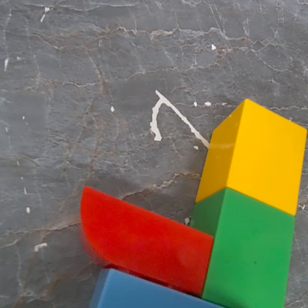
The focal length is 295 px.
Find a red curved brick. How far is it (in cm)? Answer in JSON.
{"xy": [142, 243], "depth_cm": 9.6}
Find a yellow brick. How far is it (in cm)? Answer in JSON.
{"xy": [256, 156], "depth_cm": 11.8}
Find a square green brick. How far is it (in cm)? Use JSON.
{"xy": [248, 256], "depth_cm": 10.7}
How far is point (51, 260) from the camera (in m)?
0.12
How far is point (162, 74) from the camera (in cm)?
15.1
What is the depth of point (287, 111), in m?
0.17
